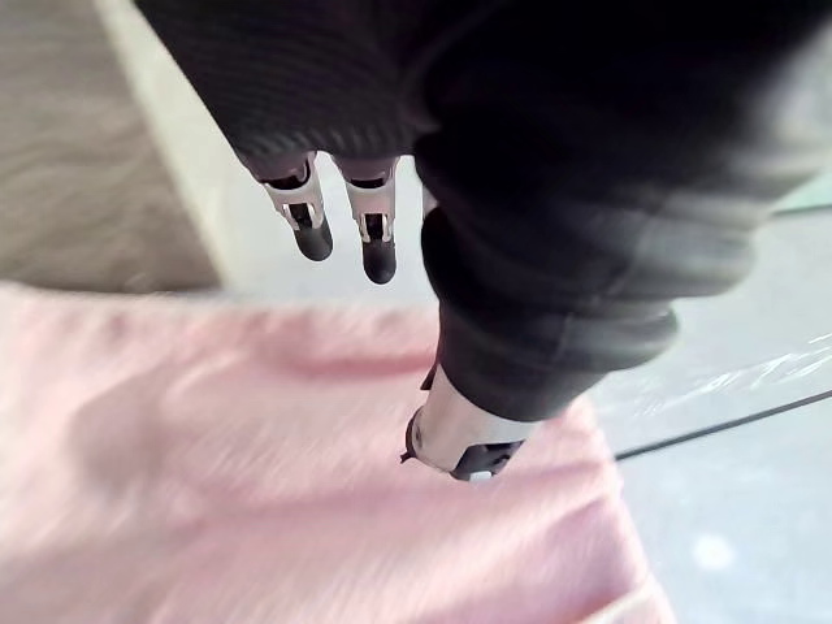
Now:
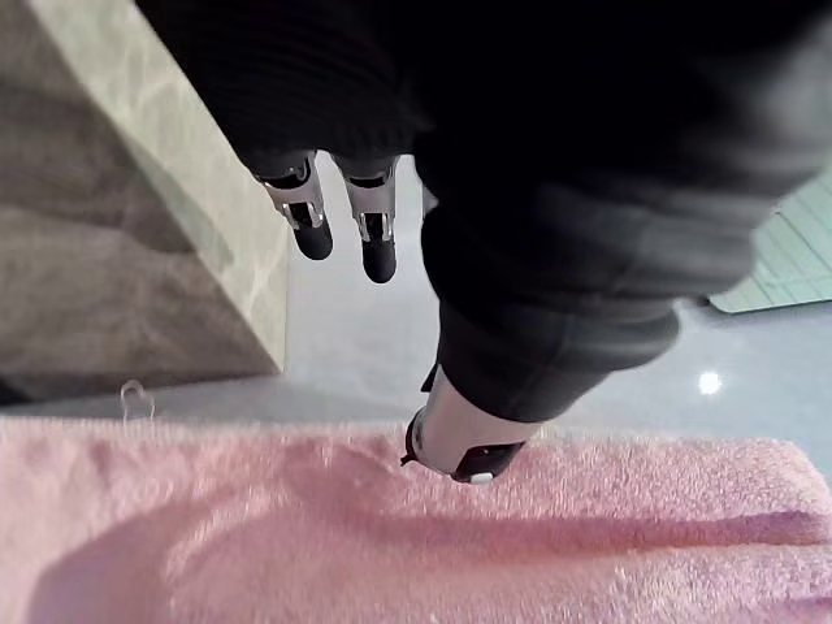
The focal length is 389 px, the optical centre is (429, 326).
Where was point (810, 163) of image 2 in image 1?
on the gripper
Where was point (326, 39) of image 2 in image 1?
on the gripper
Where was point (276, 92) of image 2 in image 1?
on the gripper
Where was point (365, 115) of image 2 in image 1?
on the gripper
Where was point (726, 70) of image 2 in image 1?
on the gripper
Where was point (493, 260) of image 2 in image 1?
on the gripper
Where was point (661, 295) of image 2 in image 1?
on the gripper
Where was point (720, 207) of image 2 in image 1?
on the gripper
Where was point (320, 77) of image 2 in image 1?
on the gripper
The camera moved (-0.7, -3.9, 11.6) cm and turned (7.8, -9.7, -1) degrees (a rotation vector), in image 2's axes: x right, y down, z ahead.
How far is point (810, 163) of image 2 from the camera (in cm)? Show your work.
Same point in image 1: it moves with the camera, so can't triangulate
Depth ≈ 5.3 cm
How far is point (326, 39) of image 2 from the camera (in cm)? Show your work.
Same point in image 1: it moves with the camera, so can't triangulate
Depth ≈ 6.3 cm
